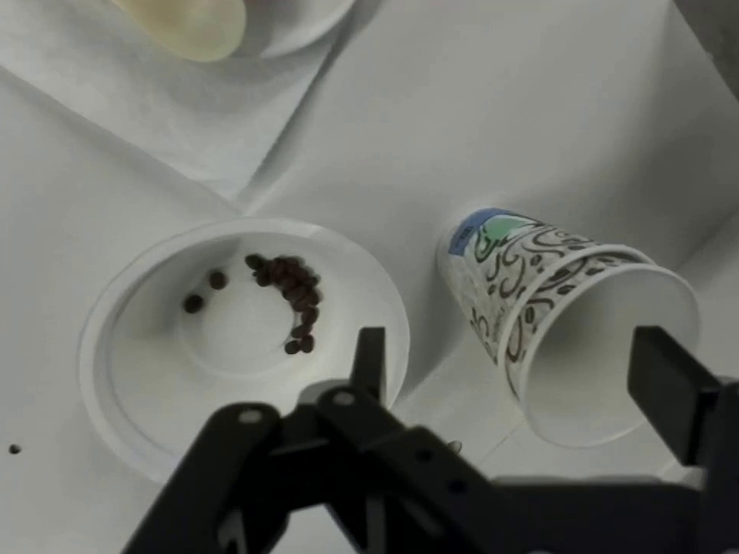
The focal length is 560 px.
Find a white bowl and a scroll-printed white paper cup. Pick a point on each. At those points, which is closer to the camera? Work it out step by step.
White bowl: at (170, 362), depth ≈ 30.8 cm
Scroll-printed white paper cup: at (556, 293), depth ≈ 22.7 cm
Comparison: 22.7 < 30.8
Closer: scroll-printed white paper cup
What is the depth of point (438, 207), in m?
0.330
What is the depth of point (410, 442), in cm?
9.7
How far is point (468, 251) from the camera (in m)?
0.303
